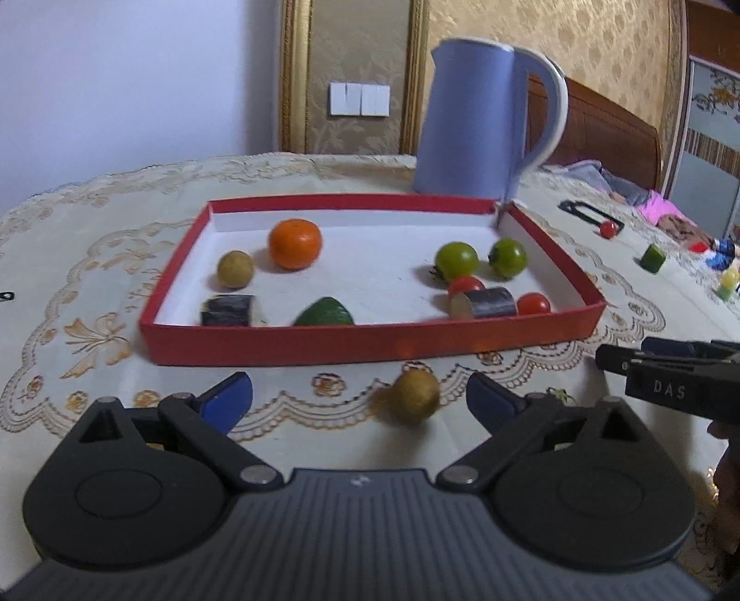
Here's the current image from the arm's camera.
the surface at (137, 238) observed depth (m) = 0.304
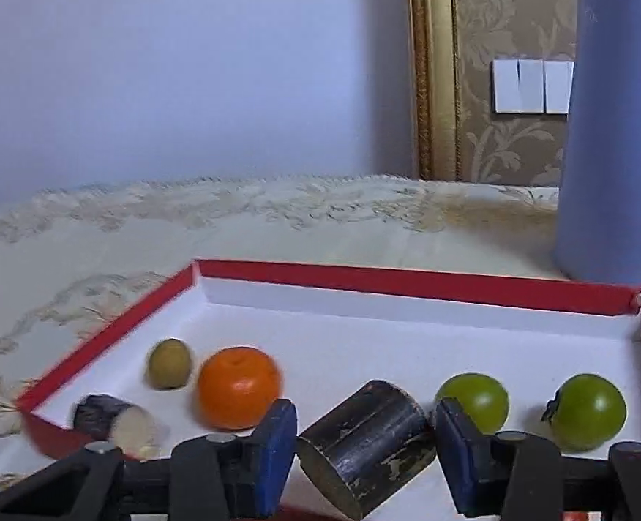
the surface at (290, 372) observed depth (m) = 0.305
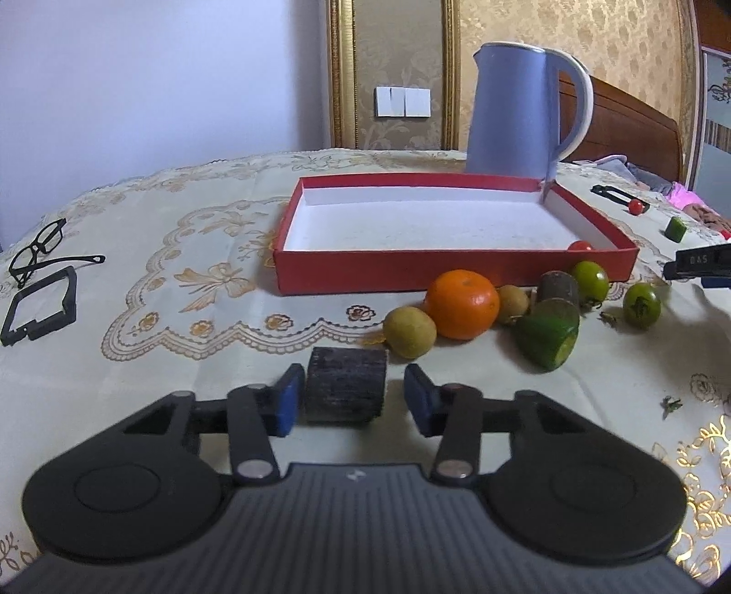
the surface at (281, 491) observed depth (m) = 0.054
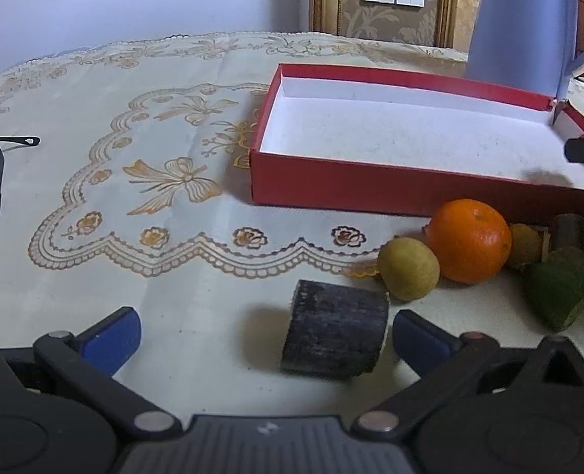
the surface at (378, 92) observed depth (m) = 0.340
